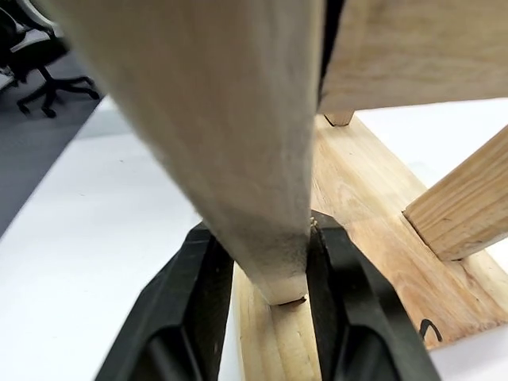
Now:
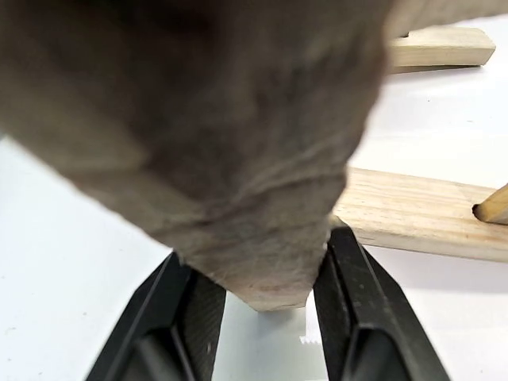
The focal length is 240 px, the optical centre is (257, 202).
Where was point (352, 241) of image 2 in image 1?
on the gripper
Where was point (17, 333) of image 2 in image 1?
out of view
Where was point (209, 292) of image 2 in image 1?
on the gripper
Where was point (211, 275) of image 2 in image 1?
on the gripper
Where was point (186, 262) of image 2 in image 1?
on the gripper
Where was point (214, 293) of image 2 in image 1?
on the gripper
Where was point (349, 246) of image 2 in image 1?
on the gripper
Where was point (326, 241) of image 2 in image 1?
on the gripper
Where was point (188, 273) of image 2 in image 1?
on the gripper
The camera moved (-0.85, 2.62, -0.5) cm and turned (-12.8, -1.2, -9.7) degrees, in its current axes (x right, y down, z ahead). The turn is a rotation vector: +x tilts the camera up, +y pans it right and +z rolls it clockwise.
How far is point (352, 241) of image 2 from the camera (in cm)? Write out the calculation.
In image 1: it moves with the camera, so can't triangulate
Depth by eye ~ 6.7 cm
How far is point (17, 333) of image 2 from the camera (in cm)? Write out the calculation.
In image 1: out of view, so can't triangulate
Depth by eye ~ 12.2 cm
